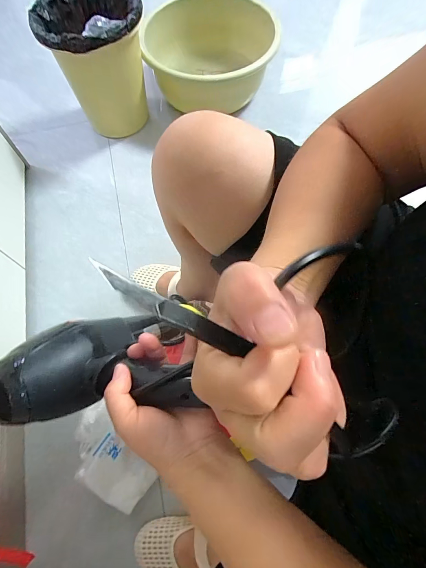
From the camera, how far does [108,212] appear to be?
82.0 cm

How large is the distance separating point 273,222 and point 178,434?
0.181 m

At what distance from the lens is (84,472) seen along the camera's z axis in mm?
526

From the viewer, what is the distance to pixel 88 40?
25.06 inches

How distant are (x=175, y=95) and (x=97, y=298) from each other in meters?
0.654

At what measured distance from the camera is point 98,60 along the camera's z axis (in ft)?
2.245

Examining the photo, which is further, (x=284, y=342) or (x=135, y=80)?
(x=135, y=80)

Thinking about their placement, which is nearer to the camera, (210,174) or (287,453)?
(287,453)

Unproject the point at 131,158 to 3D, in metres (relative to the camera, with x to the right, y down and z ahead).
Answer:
(-0.233, -0.354, 0.871)

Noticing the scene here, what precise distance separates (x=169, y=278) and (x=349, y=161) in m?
0.483

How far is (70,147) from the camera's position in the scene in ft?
2.992

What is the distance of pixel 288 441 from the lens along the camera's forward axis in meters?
0.110

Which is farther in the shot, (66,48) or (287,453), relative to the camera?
(66,48)

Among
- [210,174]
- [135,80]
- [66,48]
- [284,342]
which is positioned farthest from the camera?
[135,80]

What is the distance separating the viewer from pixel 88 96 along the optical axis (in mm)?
794

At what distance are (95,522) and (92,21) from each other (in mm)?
1089

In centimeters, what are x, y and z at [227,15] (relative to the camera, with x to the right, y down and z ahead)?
(4.2, -81.4, 95.8)

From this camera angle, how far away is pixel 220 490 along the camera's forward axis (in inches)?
8.28

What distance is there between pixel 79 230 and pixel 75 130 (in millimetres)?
365

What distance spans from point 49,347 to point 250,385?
0.230 m

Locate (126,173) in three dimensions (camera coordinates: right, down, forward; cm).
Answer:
(-24.1, -30.4, 85.0)

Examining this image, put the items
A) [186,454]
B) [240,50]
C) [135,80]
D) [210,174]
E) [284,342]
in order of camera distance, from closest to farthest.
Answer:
[284,342] → [186,454] → [210,174] → [135,80] → [240,50]

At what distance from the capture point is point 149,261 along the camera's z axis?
76.4 centimetres
